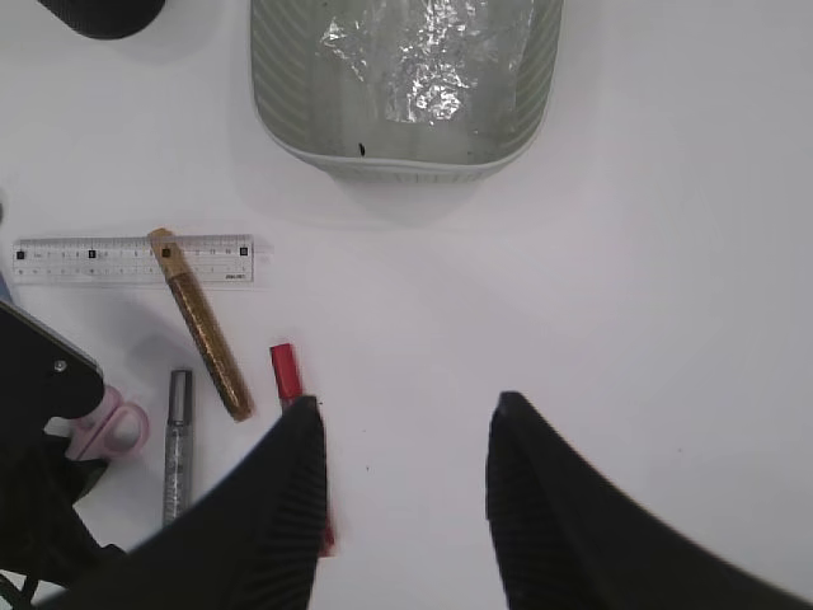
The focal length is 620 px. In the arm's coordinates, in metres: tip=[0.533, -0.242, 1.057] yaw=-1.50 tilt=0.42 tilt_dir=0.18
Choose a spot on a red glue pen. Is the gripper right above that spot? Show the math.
Red glue pen: at (286, 371)
Where the gripper would land: (415, 316)
Gap right in the image ≈ -0.078 m
Gap up in the image ≈ -0.033 m
Image right, in the arm's axes = (cos(yaw), sin(yaw)) = (cos(-1.50), sin(-1.50)) = (0.071, -0.997)
Image up, in the arm's axes = (-sin(yaw), cos(yaw)) = (0.997, 0.071)
Move = gap right * image right + gap up * image up = -0.078 * (0.071, -0.997) + (-0.033) * (0.997, 0.071) = (-0.038, 0.075) m
Goal = tip + move = (0.533, -0.242) + (-0.038, 0.075) = (0.495, -0.167) m
Length of the move = sqrt((-0.038)^2 + 0.075^2) = 0.084 m
Lined up (within 0.02 m)? 0.084 >= 0.02, so no
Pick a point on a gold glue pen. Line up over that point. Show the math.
Gold glue pen: at (205, 325)
Where the gripper would land: (415, 316)
Gap right in the image ≈ -0.129 m
Gap up in the image ≈ -0.005 m
Image right, in the arm's axes = (cos(yaw), sin(yaw)) = (cos(-1.50), sin(-1.50)) = (0.071, -0.997)
Image up, in the arm's axes = (-sin(yaw), cos(yaw)) = (0.997, 0.071)
Move = gap right * image right + gap up * image up = -0.129 * (0.071, -0.997) + (-0.005) * (0.997, 0.071) = (-0.014, 0.128) m
Goal = tip + move = (0.533, -0.242) + (-0.014, 0.128) = (0.519, -0.114) m
Length of the move = sqrt((-0.014)^2 + 0.128^2) = 0.129 m
Lined up before moving (within 0.02 m)? 0.129 >= 0.02, so no
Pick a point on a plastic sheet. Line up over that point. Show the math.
Plastic sheet: at (413, 57)
Where the gripper would land: (415, 316)
Gap right in the image ≈ -0.001 m
Gap up in the image ≈ 0.161 m
Image right, in the arm's axes = (cos(yaw), sin(yaw)) = (cos(-1.50), sin(-1.50)) = (0.071, -0.997)
Image up, in the arm's axes = (-sin(yaw), cos(yaw)) = (0.997, 0.071)
Move = gap right * image right + gap up * image up = -0.001 * (0.071, -0.997) + 0.161 * (0.997, 0.071) = (0.160, 0.012) m
Goal = tip + move = (0.533, -0.242) + (0.160, 0.012) = (0.693, -0.230) m
Length of the move = sqrt(0.160^2 + 0.012^2) = 0.160 m
Lined up before moving (within 0.02 m)? 0.160 >= 0.02, so no
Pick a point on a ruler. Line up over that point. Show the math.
Ruler: at (127, 258)
Where the gripper would land: (415, 316)
Gap right in the image ≈ -0.183 m
Gap up in the image ≈ 0.037 m
Image right, in the arm's axes = (cos(yaw), sin(yaw)) = (cos(-1.50), sin(-1.50)) = (0.071, -0.997)
Image up, in the arm's axes = (-sin(yaw), cos(yaw)) = (0.997, 0.071)
Move = gap right * image right + gap up * image up = -0.183 * (0.071, -0.997) + 0.037 * (0.997, 0.071) = (0.024, 0.185) m
Goal = tip + move = (0.533, -0.242) + (0.024, 0.185) = (0.557, -0.057) m
Length of the move = sqrt(0.024^2 + 0.185^2) = 0.187 m
Lined up before moving (within 0.02 m)? 0.187 >= 0.02, so no
